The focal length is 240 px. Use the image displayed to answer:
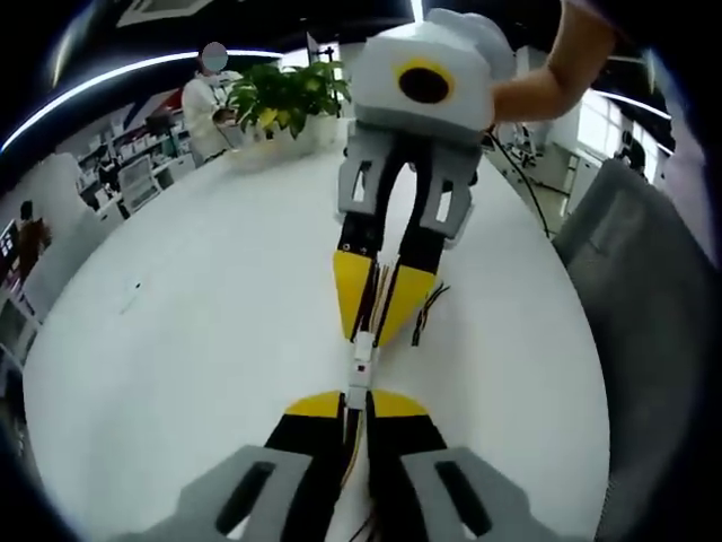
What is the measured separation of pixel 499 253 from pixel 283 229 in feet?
0.916

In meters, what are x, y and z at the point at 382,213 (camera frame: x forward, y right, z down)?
(0.138, 0.014, -0.040)

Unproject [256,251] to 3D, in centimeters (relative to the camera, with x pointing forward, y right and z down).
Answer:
(27.8, -12.9, -3.6)

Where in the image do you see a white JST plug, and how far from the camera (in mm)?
(359, 375), 127 mm

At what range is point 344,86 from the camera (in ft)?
1.692

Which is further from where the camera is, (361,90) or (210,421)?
(210,421)

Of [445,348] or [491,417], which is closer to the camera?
[491,417]

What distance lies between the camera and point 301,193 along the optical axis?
399 millimetres

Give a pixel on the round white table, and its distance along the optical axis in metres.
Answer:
[203, 328], 0.194 metres

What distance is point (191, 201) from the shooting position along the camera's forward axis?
1.595 ft

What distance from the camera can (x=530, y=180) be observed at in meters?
2.534

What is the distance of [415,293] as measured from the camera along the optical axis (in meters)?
0.126

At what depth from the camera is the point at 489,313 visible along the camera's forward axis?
187 millimetres

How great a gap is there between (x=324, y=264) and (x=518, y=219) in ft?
0.986

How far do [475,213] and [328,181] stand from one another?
27.8cm

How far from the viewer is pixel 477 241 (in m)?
0.264

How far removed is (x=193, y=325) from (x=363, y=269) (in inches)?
7.57

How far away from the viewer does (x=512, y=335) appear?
0.549 ft

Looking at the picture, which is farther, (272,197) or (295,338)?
(272,197)
